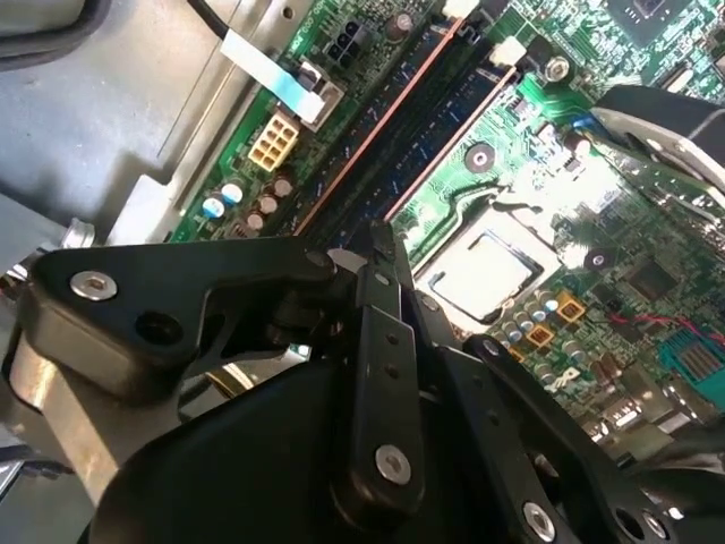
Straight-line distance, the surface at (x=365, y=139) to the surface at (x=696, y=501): 186 mm.
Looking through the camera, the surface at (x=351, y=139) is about 151 mm away.
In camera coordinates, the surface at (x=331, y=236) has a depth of 183 mm.
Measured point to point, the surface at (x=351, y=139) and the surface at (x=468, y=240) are 67 mm apart.
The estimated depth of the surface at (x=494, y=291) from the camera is 200 mm.
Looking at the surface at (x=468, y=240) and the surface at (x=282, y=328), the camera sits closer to the surface at (x=282, y=328).
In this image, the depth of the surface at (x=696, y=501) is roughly 173 mm.
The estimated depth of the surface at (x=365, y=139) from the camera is 141 mm.
